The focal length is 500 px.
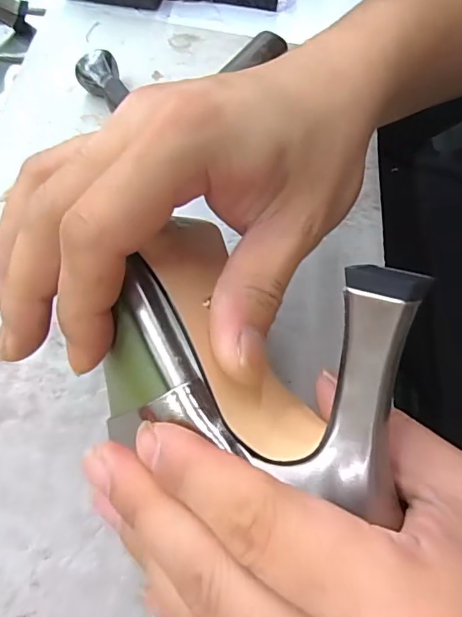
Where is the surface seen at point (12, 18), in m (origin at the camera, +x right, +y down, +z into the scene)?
(-0.190, -0.256, 0.415)

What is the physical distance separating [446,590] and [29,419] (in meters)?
0.194

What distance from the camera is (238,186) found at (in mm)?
158

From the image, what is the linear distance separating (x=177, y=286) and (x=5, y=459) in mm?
126

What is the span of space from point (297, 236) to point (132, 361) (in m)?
0.071

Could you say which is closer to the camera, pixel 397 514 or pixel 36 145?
pixel 397 514

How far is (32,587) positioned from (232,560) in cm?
13.0

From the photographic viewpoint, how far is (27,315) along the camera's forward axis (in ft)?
0.572

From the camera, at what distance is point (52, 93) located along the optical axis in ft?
1.093

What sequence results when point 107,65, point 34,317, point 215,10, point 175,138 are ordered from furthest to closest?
point 215,10 → point 107,65 → point 34,317 → point 175,138

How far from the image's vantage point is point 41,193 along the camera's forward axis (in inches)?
6.45

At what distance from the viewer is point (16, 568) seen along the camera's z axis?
225mm

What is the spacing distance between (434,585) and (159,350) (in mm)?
100

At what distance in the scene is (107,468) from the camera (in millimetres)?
161

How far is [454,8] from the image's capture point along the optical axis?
0.204m

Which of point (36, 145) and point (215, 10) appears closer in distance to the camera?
point (36, 145)

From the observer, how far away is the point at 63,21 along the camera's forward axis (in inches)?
14.26

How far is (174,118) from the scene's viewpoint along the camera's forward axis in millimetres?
145

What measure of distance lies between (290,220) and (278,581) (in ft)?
0.343

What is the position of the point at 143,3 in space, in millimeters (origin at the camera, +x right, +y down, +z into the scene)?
(-66, -234, 354)

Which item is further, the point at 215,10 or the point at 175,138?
the point at 215,10

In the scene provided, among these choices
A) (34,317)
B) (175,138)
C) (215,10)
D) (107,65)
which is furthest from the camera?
(215,10)

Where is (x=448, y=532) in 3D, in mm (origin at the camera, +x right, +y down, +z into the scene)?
(56, 56, 132)
